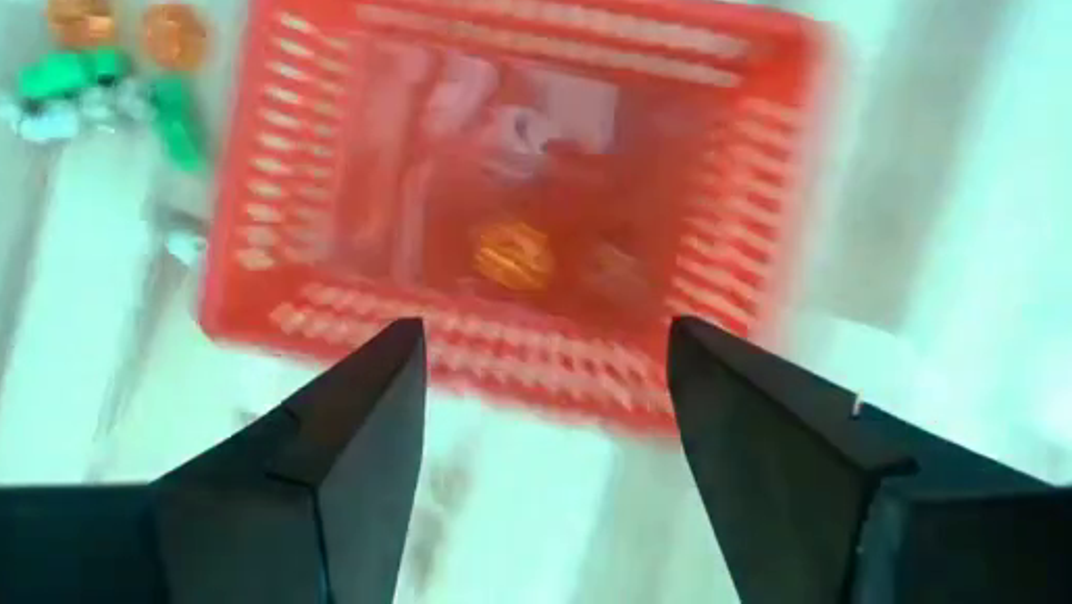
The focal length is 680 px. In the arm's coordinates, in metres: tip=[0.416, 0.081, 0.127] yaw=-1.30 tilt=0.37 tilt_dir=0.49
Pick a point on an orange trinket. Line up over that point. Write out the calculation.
Orange trinket: pixel (513, 255)
Going straight down, the gripper lands at: (555, 281)
Gap right in the image: about -0.014 m
Gap up in the image: about 0.009 m
Image right, in the arm's axes = (cos(yaw), sin(yaw)) = (cos(-1.30), sin(-1.30)) = (0.267, -0.964)
Image up, in the arm's axes = (-sin(yaw), cos(yaw)) = (0.964, 0.267)
Move = gap right * image right + gap up * image up = -0.014 * (0.267, -0.964) + 0.009 * (0.964, 0.267) = (0.005, 0.016) m
Goal = tip + move = (0.416, 0.081) + (0.005, 0.016) = (0.421, 0.097) m
Length of the move = sqrt(0.005^2 + 0.016^2) = 0.017 m
Lined up before the move (within 0.02 m)? 0.017 < 0.02, so yes
